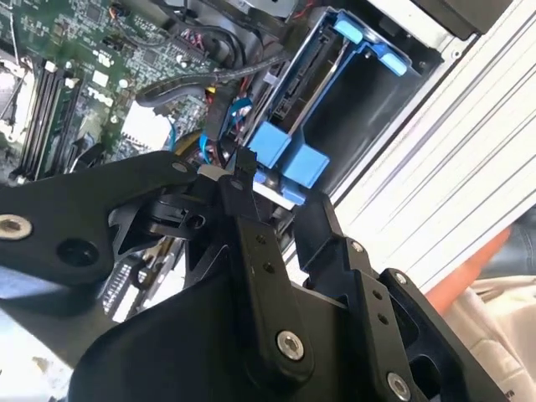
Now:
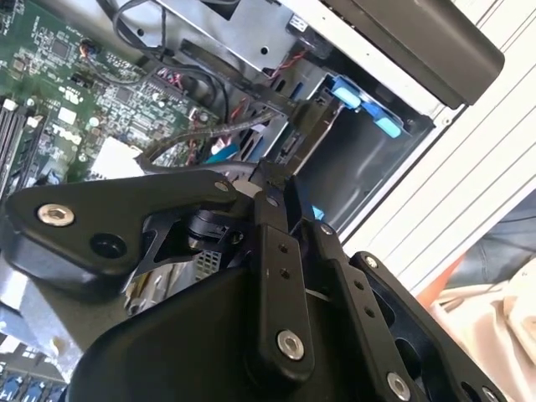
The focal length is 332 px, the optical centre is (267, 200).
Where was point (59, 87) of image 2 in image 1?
[93, 51]
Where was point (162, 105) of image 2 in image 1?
[184, 66]
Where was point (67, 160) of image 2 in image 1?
[100, 121]
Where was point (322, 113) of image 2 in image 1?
[325, 52]
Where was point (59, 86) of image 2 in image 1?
[93, 50]
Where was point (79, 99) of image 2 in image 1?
[111, 62]
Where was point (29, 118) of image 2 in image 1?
[67, 79]
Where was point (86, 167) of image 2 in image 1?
[117, 128]
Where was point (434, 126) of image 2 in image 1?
[442, 61]
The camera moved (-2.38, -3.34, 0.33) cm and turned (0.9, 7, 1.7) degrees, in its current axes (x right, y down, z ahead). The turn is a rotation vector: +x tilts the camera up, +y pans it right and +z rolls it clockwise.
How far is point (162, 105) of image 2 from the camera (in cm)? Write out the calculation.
Same point in image 1: (184, 66)
Lens distortion: small
Without the rotation = (184, 66) rotated by (-0.9, -7, -1.7) degrees = (136, 70)
Shift in y = 70 - 105 = -35 px
Pixels from centre = 70 - 200 = -130 px
Depth = (focal length * move down - pixels from centre * move ahead) / shift = (332 * (-3.34) - (-130) * 0.33) / (-35) = (-1108.88 - (-42.9)) / (-35) = -1065.98 / (-35) = 30.5 cm
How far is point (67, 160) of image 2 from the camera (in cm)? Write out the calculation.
Same point in image 1: (100, 121)
Lens distortion: small
Without the rotation = (100, 121) rotated by (-0.9, -7, -1.7) degrees = (44, 127)
Shift in y = 127 - 160 = -33 px
Pixels from centre = 127 - 200 = -73 px
Depth = (focal length * move down - pixels from centre * move ahead) / shift = (332 * (-3.34) - (-73) * 0.33) / (-33) = (-1108.88 - (-24.09)) / (-33) = -1084.79 / (-33) = 32.9 cm
